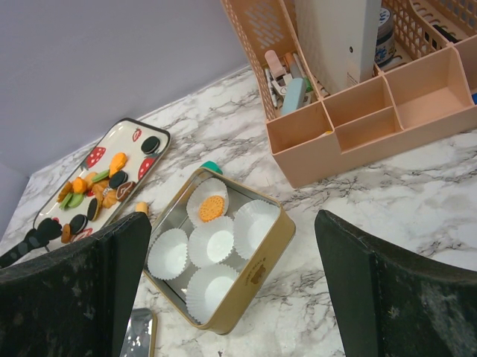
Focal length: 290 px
L/R of the orange cookie near (211, 210) w.r.t. gripper = left
